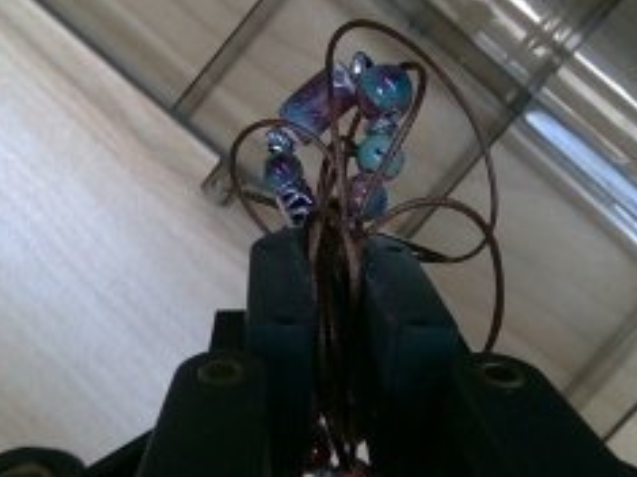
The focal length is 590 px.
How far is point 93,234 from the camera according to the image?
178 mm

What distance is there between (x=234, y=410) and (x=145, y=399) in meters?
0.130

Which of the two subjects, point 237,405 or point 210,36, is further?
point 210,36

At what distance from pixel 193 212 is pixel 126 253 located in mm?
25

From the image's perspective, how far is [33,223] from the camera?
0.580 feet

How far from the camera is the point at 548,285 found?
0.184 meters

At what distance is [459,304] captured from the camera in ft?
0.601

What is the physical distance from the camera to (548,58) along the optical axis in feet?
0.589

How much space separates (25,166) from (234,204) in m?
0.065

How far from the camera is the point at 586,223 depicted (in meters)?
0.183

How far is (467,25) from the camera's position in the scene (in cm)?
17.8

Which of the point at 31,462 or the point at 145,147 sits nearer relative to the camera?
the point at 31,462

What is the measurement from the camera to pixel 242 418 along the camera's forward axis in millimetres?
62

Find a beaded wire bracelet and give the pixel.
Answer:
(353,139)

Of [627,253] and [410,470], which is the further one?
[627,253]

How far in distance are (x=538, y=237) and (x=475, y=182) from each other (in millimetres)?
25

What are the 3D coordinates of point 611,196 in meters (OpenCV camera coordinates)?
(0.087, -0.012, 0.183)

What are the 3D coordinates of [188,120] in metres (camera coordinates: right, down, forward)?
(-0.039, -0.035, 0.177)
